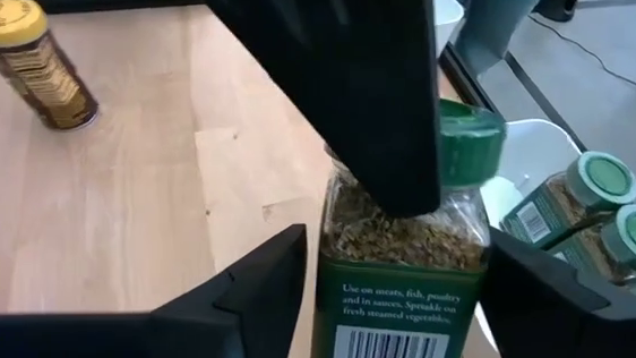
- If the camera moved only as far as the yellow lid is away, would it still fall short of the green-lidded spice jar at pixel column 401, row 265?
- no
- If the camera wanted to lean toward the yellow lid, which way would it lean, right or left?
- left
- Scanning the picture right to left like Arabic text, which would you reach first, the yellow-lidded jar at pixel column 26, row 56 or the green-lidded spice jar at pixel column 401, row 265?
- the green-lidded spice jar
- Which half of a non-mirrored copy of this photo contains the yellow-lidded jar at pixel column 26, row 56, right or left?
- left
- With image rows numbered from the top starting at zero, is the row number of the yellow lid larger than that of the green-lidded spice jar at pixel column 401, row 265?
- no
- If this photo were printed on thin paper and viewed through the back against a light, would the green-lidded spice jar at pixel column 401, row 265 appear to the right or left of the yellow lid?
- left
